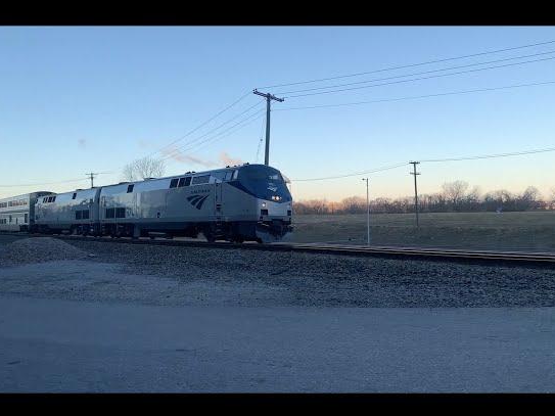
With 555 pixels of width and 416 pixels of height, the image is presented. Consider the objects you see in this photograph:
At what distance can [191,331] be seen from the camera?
843 centimetres

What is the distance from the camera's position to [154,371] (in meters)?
6.14

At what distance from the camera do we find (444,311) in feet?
32.9

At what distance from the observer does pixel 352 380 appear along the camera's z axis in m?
5.72

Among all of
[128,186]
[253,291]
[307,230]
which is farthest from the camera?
[307,230]

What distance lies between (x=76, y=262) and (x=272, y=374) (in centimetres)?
1708

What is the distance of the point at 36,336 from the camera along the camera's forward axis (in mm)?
8097

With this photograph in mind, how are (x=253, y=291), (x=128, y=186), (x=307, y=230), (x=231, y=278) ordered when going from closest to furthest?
(x=253, y=291), (x=231, y=278), (x=128, y=186), (x=307, y=230)

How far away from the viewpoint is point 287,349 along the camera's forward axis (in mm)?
7206

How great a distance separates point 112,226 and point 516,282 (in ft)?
93.4

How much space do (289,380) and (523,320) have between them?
213 inches

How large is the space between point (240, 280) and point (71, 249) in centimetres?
1261

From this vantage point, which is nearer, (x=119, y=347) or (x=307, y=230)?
(x=119, y=347)

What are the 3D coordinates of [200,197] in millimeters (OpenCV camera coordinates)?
(-4035, -535, 25989)

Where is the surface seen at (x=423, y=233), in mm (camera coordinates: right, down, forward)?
(14640, 2565, 49631)

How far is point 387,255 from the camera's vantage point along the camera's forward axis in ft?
56.5

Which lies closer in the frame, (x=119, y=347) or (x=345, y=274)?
(x=119, y=347)

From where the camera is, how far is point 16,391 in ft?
17.9

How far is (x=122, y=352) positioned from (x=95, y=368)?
784 millimetres

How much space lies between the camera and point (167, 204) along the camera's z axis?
2850 centimetres

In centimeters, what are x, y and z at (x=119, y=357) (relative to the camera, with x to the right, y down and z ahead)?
(-218, 206, 679)

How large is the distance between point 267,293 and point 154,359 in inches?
232
